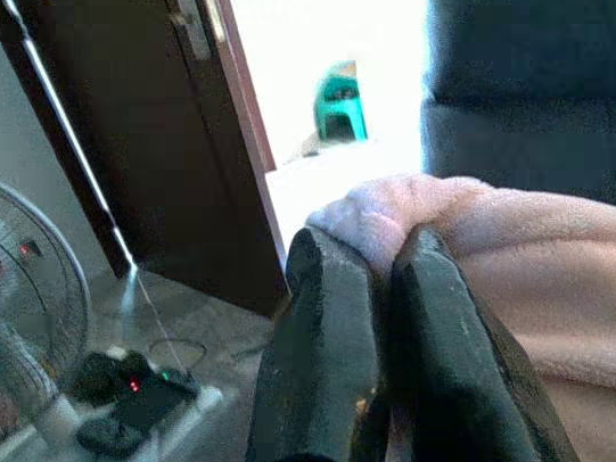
> I want to know how far the surface at <392, 217> is from the camera. No need to be exact.
The depth is 3 inches.
> I want to know how far the surface at <547, 352> is from the camera. No need to be exact.
The depth is 3 inches.
> I want to know how far the surface at <104, 422> is from the camera. No need to be exact.
The depth is 27 inches.
> I want to know how far the surface at <218, 404> is from the camera. No need to be exact.
The depth is 32 inches.
> I want to know how far the surface at <468, 290> is from the camera. No need to be exact.
The depth is 3 inches.
